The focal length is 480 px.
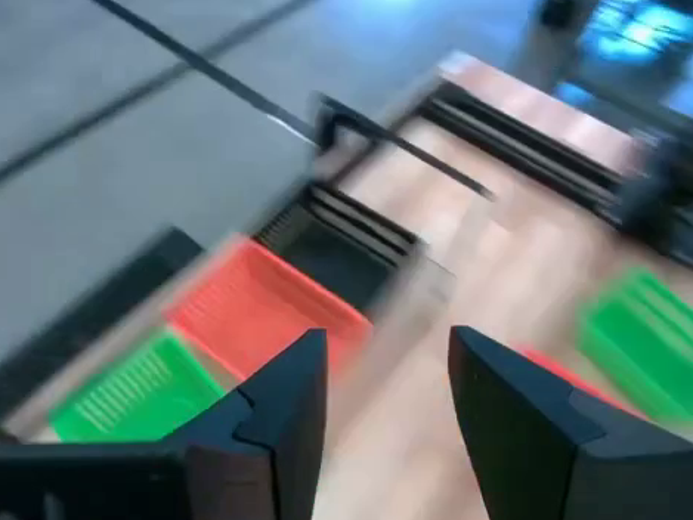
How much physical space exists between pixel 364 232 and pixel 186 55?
2.09 m

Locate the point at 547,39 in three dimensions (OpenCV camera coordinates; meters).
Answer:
(1.046, -1.152, 2.499)

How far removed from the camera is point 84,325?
0.85 metres

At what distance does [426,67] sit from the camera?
2309 millimetres

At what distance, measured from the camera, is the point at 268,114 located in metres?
2.06

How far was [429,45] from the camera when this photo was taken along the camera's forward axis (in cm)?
241.3

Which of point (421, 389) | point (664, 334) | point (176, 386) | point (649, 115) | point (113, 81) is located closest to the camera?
point (176, 386)

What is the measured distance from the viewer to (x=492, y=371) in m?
0.08

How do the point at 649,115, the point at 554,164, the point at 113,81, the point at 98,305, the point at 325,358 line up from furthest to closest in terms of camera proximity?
the point at 113,81, the point at 649,115, the point at 98,305, the point at 554,164, the point at 325,358

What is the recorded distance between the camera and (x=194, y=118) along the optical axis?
2019mm

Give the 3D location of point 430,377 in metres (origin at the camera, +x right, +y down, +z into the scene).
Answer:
(0.092, 0.129, 0.522)

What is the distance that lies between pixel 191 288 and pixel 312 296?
116 mm

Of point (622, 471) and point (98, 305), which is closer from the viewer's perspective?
point (622, 471)

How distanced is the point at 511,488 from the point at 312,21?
2.72 metres

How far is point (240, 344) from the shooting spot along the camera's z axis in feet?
1.49

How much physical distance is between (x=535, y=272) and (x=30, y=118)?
7.068ft

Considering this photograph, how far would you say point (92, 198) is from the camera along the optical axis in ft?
5.76

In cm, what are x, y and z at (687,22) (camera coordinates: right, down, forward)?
(158.9, -110.5, 223.2)

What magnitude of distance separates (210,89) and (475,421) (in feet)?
7.46

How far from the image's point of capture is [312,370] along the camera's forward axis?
3.25 inches

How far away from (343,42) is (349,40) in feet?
0.11

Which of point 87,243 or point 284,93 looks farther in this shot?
point 284,93

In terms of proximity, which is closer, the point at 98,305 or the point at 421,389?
the point at 421,389
